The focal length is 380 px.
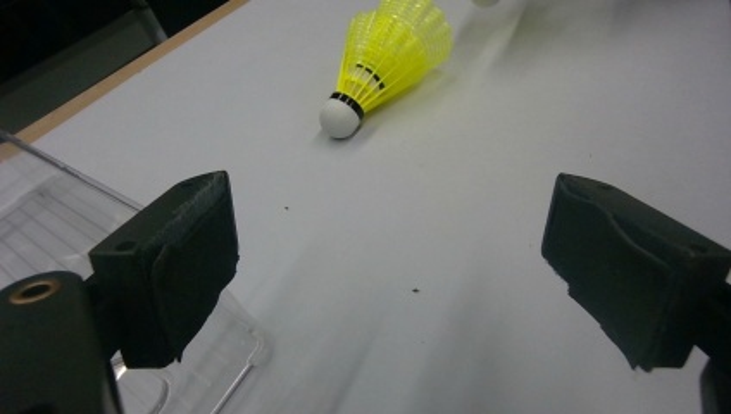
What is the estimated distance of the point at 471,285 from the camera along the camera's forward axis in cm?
16.9

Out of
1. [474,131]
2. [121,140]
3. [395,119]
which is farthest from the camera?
[121,140]

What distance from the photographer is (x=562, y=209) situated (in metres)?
0.09

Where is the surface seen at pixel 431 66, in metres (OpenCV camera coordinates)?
(0.049, -0.105, 0.277)

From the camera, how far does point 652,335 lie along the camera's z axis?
67 mm

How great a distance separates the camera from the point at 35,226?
257 millimetres

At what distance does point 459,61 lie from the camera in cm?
30.1

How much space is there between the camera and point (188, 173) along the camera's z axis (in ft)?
0.87

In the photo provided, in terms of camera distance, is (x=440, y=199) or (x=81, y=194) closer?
(x=440, y=199)

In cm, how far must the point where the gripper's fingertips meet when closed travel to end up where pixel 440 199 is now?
10.5

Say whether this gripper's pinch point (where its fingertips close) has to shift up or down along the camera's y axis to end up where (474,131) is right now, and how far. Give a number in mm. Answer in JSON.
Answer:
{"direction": "up", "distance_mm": 43}

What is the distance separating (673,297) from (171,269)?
90 millimetres

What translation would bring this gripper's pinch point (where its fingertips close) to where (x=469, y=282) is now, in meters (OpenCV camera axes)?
(0.043, 0.039, 0.062)

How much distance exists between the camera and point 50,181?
0.956ft

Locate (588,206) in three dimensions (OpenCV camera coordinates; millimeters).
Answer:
(48, 0, 80)

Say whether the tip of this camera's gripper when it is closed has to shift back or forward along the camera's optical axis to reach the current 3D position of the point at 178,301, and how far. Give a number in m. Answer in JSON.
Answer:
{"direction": "back", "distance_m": 0.034}

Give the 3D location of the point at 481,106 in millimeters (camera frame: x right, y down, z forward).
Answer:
(79, -69, 256)

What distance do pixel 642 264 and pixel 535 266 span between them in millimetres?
105

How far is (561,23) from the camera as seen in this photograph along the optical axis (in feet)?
1.03

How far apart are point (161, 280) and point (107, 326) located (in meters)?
0.01

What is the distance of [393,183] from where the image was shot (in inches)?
8.69

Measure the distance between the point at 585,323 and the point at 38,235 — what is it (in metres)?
0.33

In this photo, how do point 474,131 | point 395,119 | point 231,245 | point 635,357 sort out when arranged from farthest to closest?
point 395,119, point 474,131, point 231,245, point 635,357

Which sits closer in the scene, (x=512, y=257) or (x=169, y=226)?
(x=169, y=226)

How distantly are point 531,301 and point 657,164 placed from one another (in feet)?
0.36

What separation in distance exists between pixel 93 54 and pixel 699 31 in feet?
6.09

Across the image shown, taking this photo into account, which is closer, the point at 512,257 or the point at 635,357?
the point at 635,357
